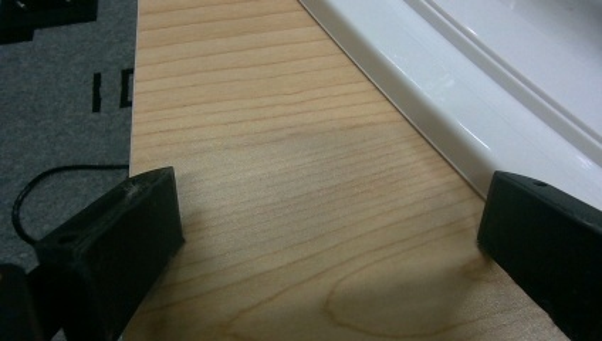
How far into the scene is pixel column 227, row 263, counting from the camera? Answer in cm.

9.6 cm

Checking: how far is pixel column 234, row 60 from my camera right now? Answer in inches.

5.1 in

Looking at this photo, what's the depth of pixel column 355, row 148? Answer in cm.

11.3 cm

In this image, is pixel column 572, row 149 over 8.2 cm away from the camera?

yes

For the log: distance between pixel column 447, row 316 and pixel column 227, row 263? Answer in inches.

2.7 in

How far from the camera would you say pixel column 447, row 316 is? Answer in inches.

3.5 in

